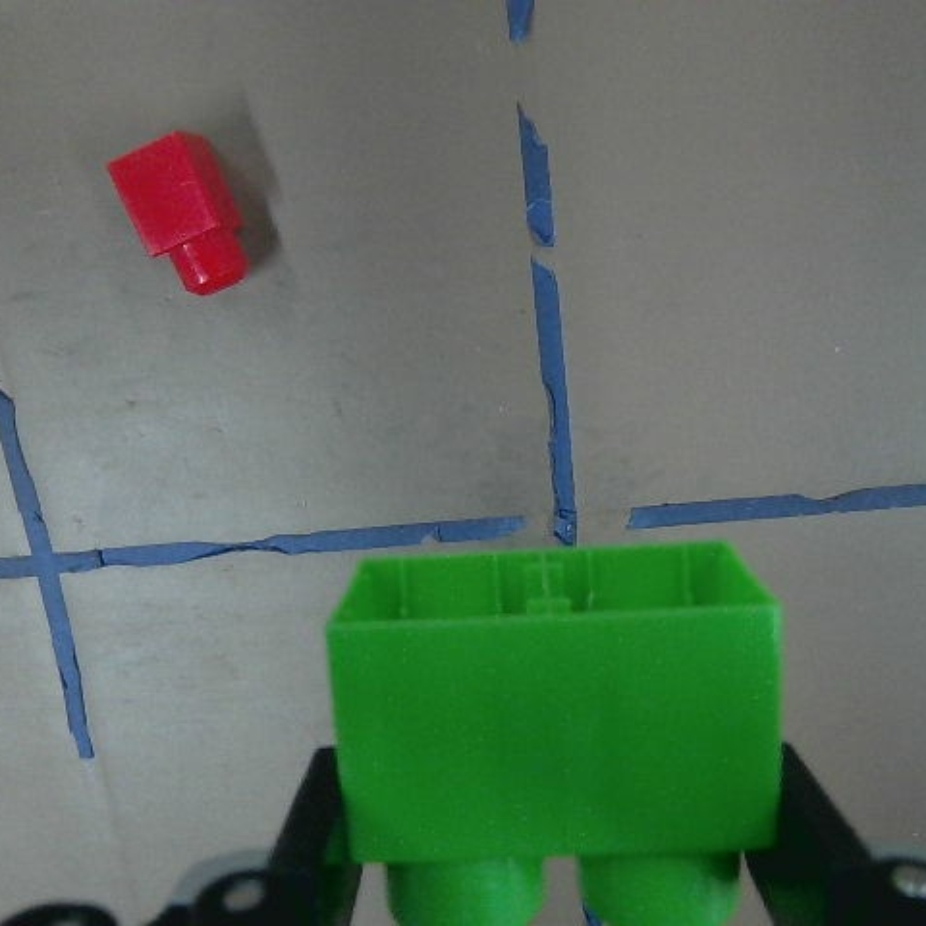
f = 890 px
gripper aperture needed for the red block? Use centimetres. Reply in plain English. Side to side, the width of the red block is about 3.7 cm.
